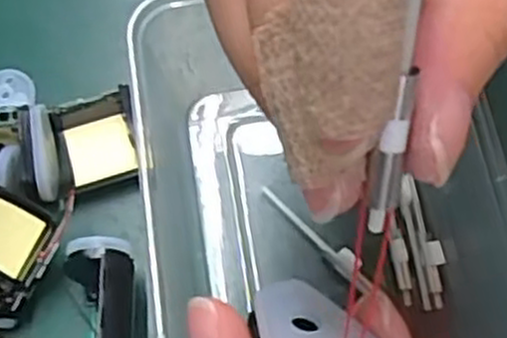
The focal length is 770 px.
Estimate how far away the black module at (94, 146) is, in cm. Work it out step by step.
Opposite edges: (85, 100), (105, 187)
Physical size: about 3.4 cm
Apparent size = sqrt((105 - 85)^2 + (187 - 100)^2) = 89 px
Depth = focal length * physical size / apparent size = 770 * 3.4 / 89 = 29.4 cm
